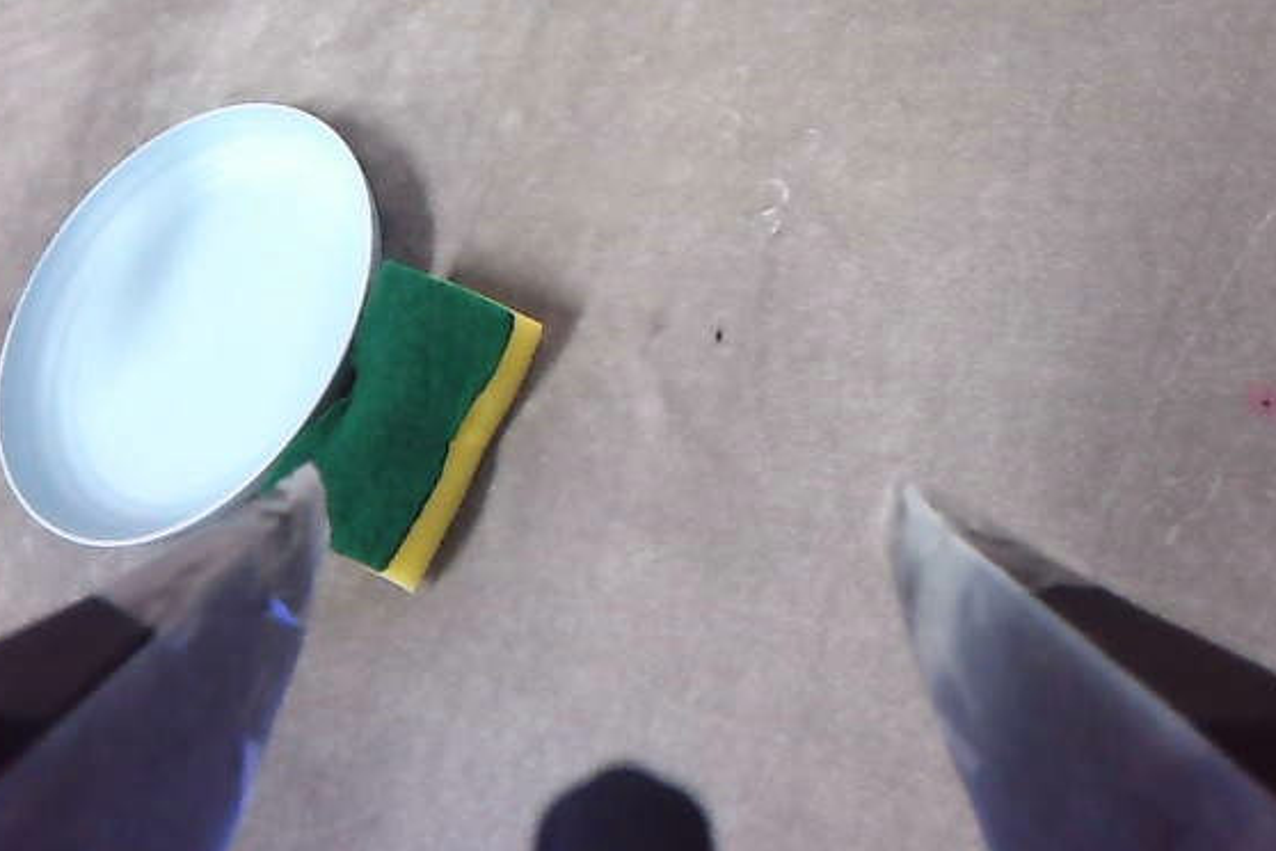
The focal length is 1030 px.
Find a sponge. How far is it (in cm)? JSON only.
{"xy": [440, 358], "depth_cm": 35.5}
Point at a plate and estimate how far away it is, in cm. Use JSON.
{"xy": [190, 305], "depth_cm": 46.0}
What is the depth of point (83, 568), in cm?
43.1
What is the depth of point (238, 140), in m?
0.48
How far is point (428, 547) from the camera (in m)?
0.35
